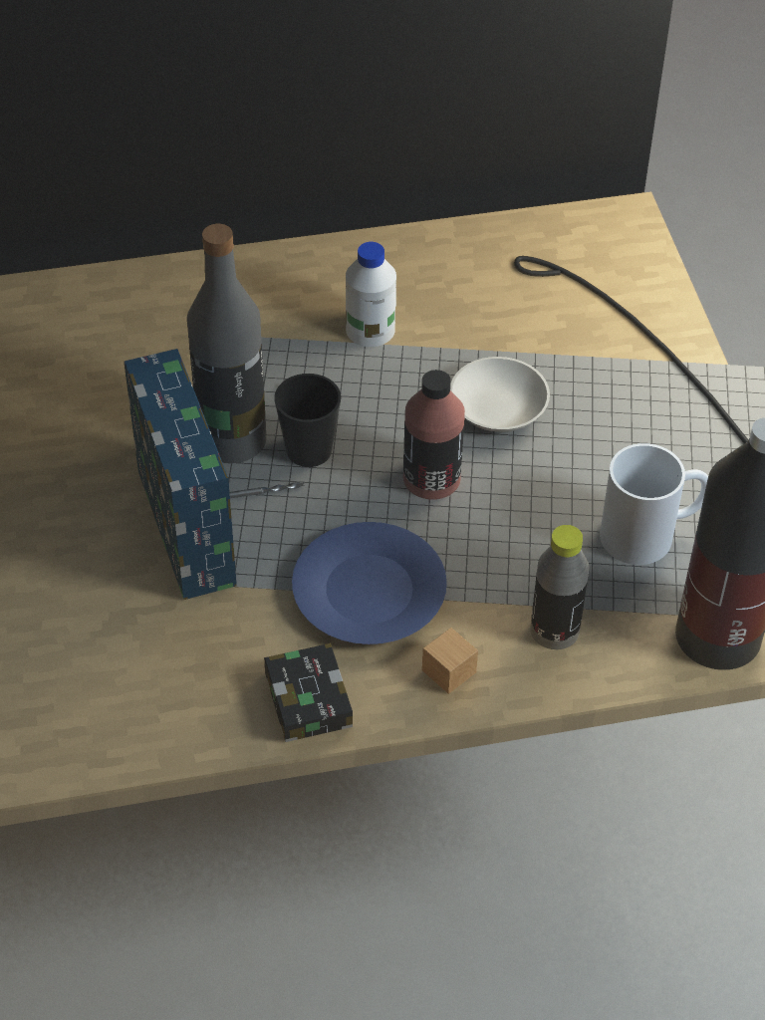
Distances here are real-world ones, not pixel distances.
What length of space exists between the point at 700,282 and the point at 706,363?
1032 millimetres

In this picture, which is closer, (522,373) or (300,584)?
(300,584)

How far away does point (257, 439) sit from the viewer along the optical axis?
2.10m

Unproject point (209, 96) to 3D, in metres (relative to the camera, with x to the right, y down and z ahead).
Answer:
(-0.200, -0.479, 2.218)

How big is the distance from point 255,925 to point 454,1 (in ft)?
3.81

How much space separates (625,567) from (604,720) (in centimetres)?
18.4

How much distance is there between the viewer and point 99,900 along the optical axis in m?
2.46

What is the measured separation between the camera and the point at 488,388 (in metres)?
2.18

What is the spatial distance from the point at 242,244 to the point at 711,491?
0.80m

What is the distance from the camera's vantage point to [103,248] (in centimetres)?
236.0

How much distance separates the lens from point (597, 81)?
7.602ft

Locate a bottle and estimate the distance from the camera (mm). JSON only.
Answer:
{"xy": [227, 354], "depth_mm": 1974}

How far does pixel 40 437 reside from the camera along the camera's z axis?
2126mm

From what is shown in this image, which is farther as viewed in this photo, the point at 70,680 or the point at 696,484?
the point at 696,484

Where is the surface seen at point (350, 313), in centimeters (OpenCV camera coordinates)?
(-3.7, -22.6, 219.8)

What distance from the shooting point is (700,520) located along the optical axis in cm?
182.0

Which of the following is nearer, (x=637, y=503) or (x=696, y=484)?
(x=637, y=503)

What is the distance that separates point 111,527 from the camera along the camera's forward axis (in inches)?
80.49
